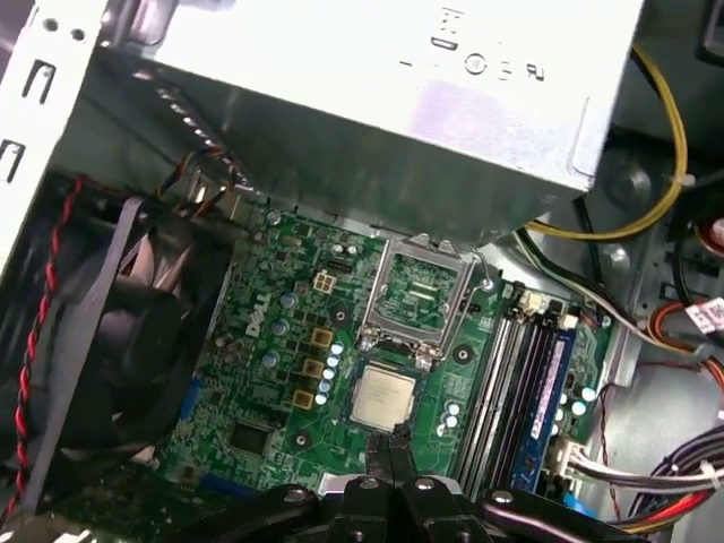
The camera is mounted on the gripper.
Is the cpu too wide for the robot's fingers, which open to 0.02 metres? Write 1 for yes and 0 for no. 1
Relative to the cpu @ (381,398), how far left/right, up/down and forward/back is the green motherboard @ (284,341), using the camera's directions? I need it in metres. 0.057 metres to the left, 0.031 metres up, 0.009 metres forward
